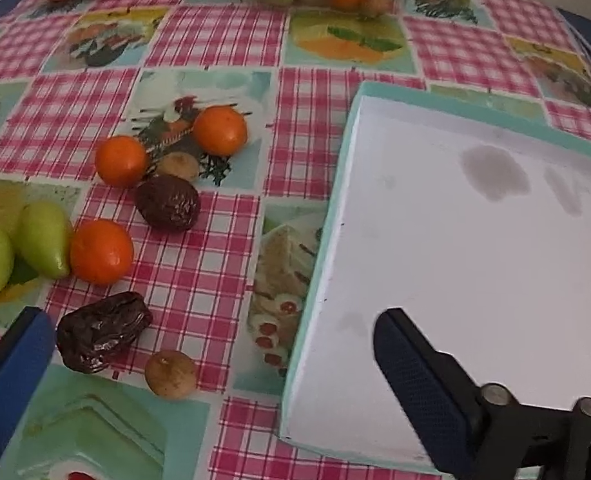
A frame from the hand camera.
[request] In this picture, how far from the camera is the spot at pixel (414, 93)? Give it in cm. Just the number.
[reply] 25.5
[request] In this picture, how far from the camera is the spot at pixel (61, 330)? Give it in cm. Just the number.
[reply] 17.0
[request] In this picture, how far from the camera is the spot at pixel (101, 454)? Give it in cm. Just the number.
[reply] 16.8
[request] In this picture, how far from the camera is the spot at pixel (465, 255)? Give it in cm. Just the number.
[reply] 22.9
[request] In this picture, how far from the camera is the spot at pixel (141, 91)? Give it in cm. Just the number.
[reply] 29.1
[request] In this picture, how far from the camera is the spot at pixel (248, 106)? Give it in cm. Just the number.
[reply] 28.5
